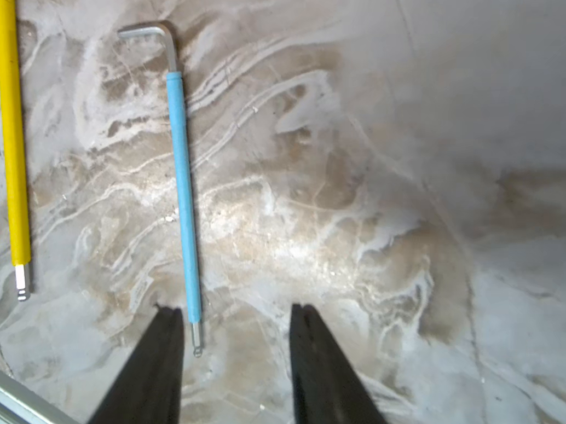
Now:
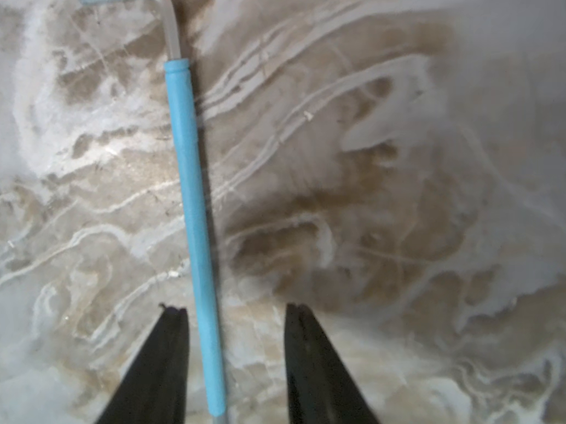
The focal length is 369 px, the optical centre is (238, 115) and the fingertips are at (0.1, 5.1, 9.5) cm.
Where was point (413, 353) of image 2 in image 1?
[327, 279]
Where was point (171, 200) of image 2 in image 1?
[168, 166]
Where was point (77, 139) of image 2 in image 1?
[111, 124]
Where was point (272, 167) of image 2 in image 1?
[232, 143]
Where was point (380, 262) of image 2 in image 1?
[302, 210]
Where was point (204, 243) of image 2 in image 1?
[188, 195]
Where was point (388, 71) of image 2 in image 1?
[303, 81]
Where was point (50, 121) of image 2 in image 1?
[95, 112]
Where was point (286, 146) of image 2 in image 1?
[241, 130]
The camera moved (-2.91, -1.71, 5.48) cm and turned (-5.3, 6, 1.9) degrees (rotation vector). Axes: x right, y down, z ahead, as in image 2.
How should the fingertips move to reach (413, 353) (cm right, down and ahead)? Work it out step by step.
Match in image 1: (327, 279)
Lens distortion: small
Corrected for the turn = (327, 279) rotated by (5.3, -6, -1.9) degrees = (289, 235)
Shift in x = 289 - 413 = -124 px
Pixels from centre = 289 - 238 = 51 px
Depth = (focal length * move right - pixels from centre * move ahead) / shift = (369 * (-2.91) - 51 * 5.48) / (-124) = (-1073.79 - 279.48) / (-124) = -1353.27 / (-124) = 10.9 cm
Right of the camera ~ 5.2 cm
Down from the camera ~ 6.6 cm
Offset = (right, down, depth) - fingertips = (5.2, 6.6, 10.9) - (0.1, 5.1, 9.5) = (5.1, 1.5, 1.4) cm
Is that point where the fingertips would close? no
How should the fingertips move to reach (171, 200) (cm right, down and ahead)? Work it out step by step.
Match in image 1: (168, 166)
Lens distortion: small
Corrected for the turn = (168, 166) rotated by (5.3, -6, -1.9) degrees = (129, 135)
Shift in y = 135 - 200 = -65 px
Pixels from centre = 135 - 115 = 20 px
Depth = (focal length * move down - pixels from centre * move ahead) / shift = (369 * (-1.71) - 20 * 5.48) / (-65) = (-630.99 - 109.6) / (-65) = -740.59 / (-65) = 11.4 cm
Right of the camera = (x - centre x) * depth / focal length = (171 - 238) * 11.4 / 369 = -2.1 cm
Down from the camera = (y - centre y) * depth / focal length = (200 - 115) * 11.4 / 369 = 2.6 cm
Offset = (right, down, depth) - fingertips = (-2.1, 2.6, 11.4) - (0.1, 5.1, 9.5) = (-2.2, -2.5, 1.9) cm
Is that point where the fingertips would close? no
